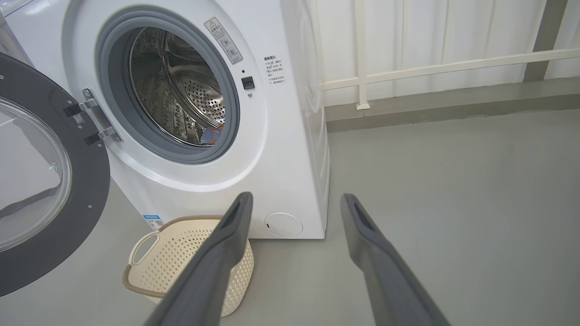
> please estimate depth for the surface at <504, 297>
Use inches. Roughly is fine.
16 inches
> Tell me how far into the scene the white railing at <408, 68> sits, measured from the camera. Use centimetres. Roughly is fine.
112 centimetres
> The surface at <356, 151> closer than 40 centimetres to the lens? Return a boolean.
false
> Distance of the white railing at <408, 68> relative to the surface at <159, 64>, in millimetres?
1114 millimetres
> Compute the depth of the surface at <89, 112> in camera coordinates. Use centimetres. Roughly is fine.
49 centimetres
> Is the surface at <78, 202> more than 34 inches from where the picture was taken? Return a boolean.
false
